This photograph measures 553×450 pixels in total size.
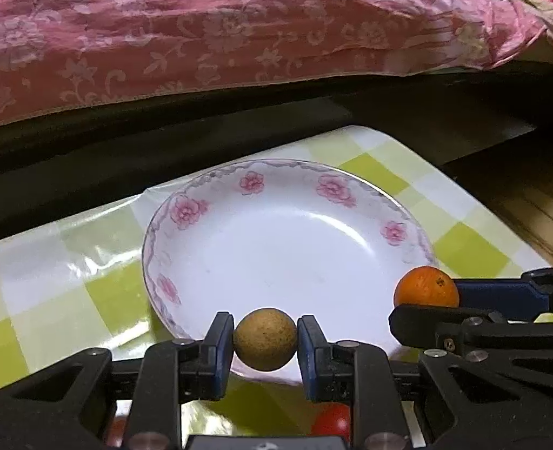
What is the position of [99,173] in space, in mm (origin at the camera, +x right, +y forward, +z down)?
(-132, 278, -38)

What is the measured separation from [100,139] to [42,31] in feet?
0.301

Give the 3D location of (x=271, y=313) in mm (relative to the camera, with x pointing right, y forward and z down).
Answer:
(-2, 140, 32)

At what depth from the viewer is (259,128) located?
0.341 metres

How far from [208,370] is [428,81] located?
1.499ft

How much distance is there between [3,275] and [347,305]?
9.01 inches

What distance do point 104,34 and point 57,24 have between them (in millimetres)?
35

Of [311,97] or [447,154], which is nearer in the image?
[311,97]

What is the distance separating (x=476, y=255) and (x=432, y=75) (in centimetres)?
27.0

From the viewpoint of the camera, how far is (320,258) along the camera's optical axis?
269mm

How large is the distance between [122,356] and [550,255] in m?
0.849

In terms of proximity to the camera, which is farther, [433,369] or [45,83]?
[45,83]

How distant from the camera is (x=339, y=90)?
0.375 metres

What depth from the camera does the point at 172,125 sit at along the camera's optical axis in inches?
11.54

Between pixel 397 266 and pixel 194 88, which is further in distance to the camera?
pixel 194 88

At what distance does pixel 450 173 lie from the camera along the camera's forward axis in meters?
0.894

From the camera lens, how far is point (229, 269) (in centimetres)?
25.4

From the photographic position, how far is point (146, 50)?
0.256 m

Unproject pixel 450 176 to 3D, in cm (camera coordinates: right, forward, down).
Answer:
(41.1, 88.5, -11.6)

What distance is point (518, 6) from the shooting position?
54.4cm

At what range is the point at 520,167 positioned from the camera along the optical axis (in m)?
0.975

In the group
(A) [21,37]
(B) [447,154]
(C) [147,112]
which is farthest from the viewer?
(B) [447,154]

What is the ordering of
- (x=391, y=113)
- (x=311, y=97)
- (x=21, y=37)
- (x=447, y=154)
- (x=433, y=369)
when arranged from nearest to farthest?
(x=433, y=369)
(x=21, y=37)
(x=311, y=97)
(x=391, y=113)
(x=447, y=154)
